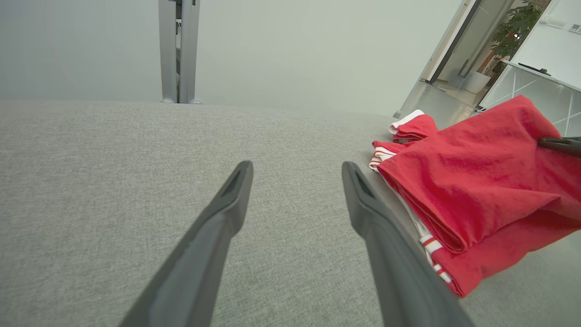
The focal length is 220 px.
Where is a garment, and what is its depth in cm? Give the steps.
Pixel: (489, 187)
Edges: (453, 125), (527, 251)
Apparent span = sqrt((527 - 453)^2 + (251 - 125)^2) = 146 px
True span ≈ 15.0 cm
Distance = focal length * true span / apparent span = 220 * 15.0 / 146 = 22.6 cm
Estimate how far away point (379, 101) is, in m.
0.988
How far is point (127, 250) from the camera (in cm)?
13.8
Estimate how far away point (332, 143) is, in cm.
32.9
